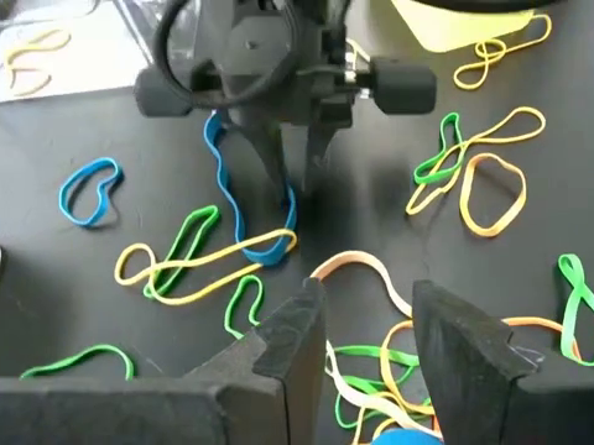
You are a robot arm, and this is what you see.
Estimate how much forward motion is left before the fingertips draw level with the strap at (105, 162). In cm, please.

Around 24.6cm.

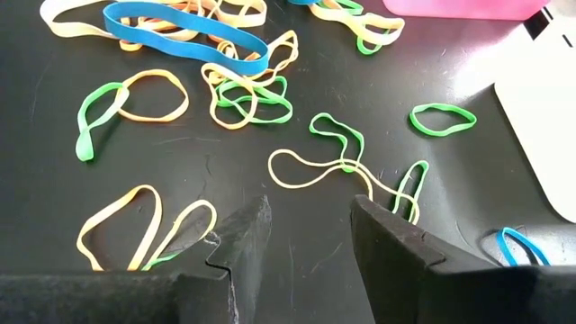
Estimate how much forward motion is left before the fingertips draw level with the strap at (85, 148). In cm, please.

Around 11.5cm.

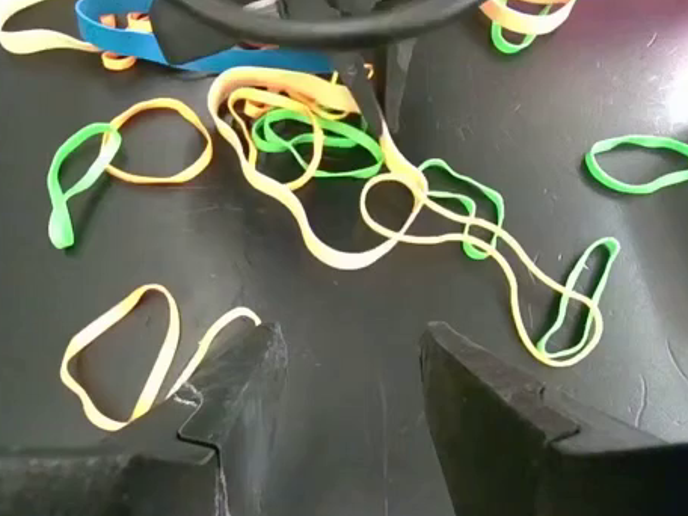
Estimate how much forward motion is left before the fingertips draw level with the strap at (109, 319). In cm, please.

Around 11.3cm.

